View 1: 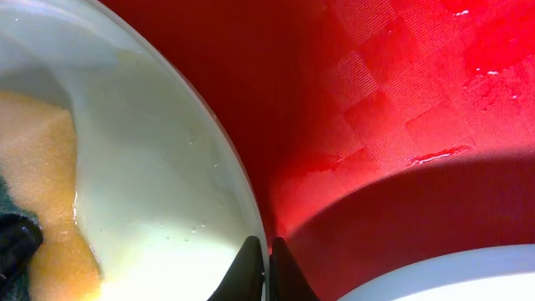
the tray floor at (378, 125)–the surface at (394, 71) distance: 16 mm
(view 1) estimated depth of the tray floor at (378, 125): 81 mm
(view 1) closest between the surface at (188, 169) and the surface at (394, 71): The surface at (394, 71)
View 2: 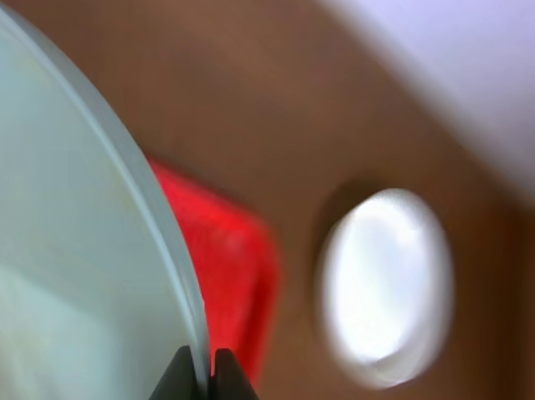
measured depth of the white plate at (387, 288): 459 mm
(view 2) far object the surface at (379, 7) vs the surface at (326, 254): The surface at (379, 7)
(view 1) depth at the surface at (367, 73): 77 mm
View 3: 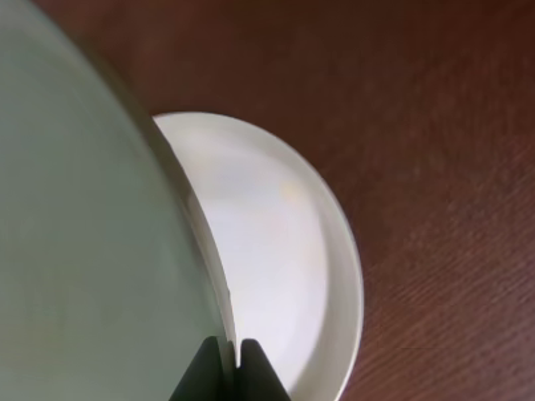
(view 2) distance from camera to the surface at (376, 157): 491 mm
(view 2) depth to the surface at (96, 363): 101 mm
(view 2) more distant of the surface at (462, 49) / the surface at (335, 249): The surface at (462, 49)
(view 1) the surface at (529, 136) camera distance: 74 mm
